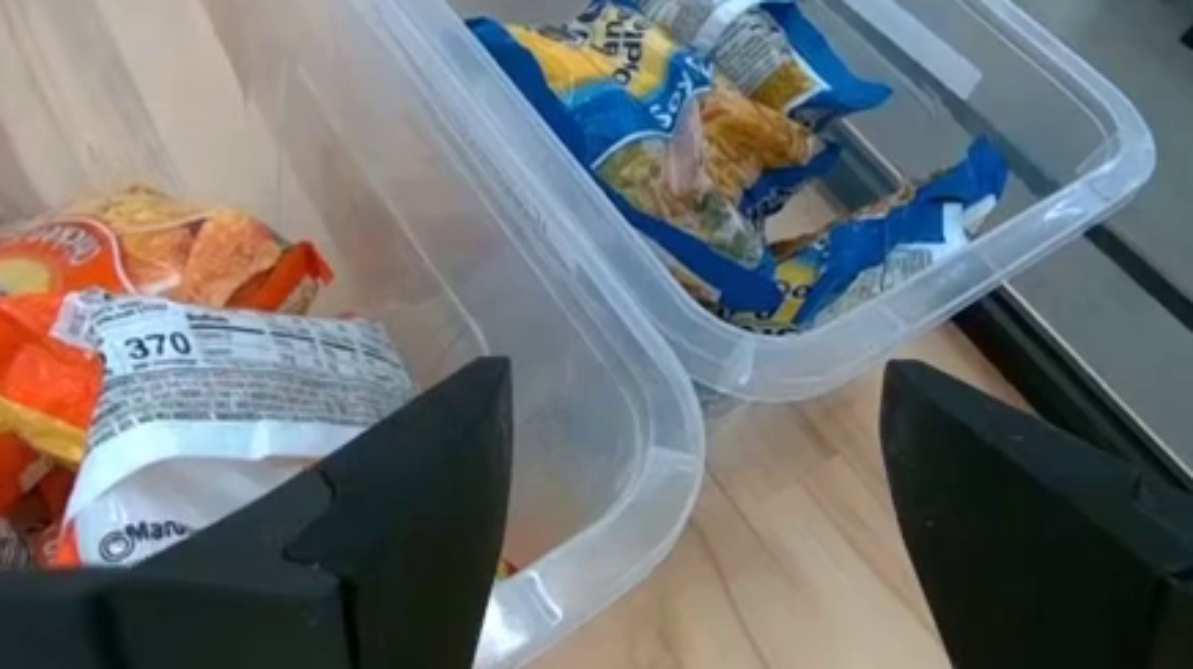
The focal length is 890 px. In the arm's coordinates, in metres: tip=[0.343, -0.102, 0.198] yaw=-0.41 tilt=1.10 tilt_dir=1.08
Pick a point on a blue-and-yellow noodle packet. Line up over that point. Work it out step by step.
Blue-and-yellow noodle packet: pixel (854, 259)
Going straight down, the gripper lands at: (623, 580)
Offset right in the picture ≈ 0.066 m
Offset up in the picture ≈ 0.099 m
Picture right, in the arm's axes = (cos(yaw), sin(yaw)) = (cos(-0.41), sin(-0.41)) = (0.917, -0.399)
Picture up, in the arm's axes = (-sin(yaw), cos(yaw)) = (0.399, 0.917)
Move = offset right * picture right + offset up * picture up = 0.066 * (0.917, -0.399) + 0.099 * (0.399, 0.917) = (0.100, 0.064) m
Goal = tip + move = (0.343, -0.102) + (0.100, 0.064) = (0.443, -0.038) m
Distance to move = sqrt(0.100^2 + 0.064^2) = 0.119 m
Already lined up (within 0.02 m)? 0.119 >= 0.02, so no
